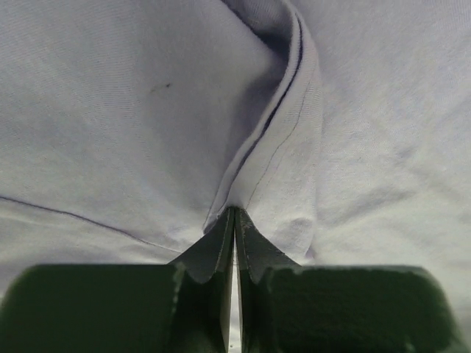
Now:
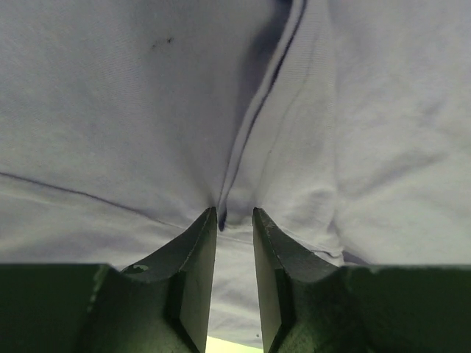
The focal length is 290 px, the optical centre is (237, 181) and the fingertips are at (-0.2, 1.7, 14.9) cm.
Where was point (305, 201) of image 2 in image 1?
[286, 228]
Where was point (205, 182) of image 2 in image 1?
[192, 207]
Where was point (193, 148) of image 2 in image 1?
[183, 177]
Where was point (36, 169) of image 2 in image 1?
[22, 190]
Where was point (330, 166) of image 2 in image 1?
[312, 199]
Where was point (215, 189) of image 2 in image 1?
[202, 214]
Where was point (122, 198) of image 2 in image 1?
[108, 218]
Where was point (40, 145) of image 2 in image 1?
[28, 169]
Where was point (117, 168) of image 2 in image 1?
[105, 190]
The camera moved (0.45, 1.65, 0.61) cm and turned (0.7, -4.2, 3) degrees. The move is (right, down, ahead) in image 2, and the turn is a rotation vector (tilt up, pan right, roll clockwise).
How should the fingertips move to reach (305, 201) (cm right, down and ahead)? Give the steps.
Same point in image 1: (286, 228)
Lens distortion: small
Corrected for the turn = (286, 228) rotated by (-0.7, 4.2, -3) degrees = (311, 229)
Parallax in y = 229 − 201 = 28 px
Pixels from centre = 229 − 181 = 48 px
Depth = (focal length × move down − pixels from centre × move ahead) ÷ parallax = (290 × 1.65 − 48 × 0.61) ÷ 28 = (478.5 − 29.28) ÷ 28 = 449.22 ÷ 28 = 16.0 cm
Right of the camera = (x − centre x) × depth ÷ focal length = (305 − 237) × 16.0 ÷ 290 = 3.8 cm
Down from the camera = (y − centre y) × depth ÷ focal length = (201 − 181) × 16.0 ÷ 290 = 1.1 cm
Offset = (right, down, depth) − fingertips = (3.8, 1.1, 16.0) − (-0.2, 1.7, 14.9) = (4.0, -0.6, 1.1) cm
Would the fingertips close on that exact spot? maybe
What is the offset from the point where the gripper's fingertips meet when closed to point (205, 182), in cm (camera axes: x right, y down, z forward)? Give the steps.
Same point in image 1: (192, 207)
Lens distortion: small
Corrected for the turn = (192, 207) rotated by (-0.7, 4.2, -3) degrees = (215, 212)
Parallax in y = 212 − 182 = 30 px
Pixels from centre = 212 − 181 = 31 px
Depth = (focal length × move down − pixels from centre × move ahead) ÷ parallax = (290 × 1.65 − 31 × 0.61) ÷ 30 = (478.5 − 18.91) ÷ 30 = 459.59 ÷ 30 = 15.3 cm
Right of the camera = (x − centre x) × depth ÷ focal length = (205 − 237) × 15.3 ÷ 290 = -1.7 cm
Down from the camera = (y − centre y) × depth ÷ focal length = (182 − 181) × 15.3 ÷ 290 = 0.1 cm
Offset = (right, down, depth) − fingertips = (-1.7, 0.1, 15.3) − (-0.2, 1.7, 14.9) = (-1.5, -1.6, 0.4) cm
Would the fingertips close on that exact spot? no
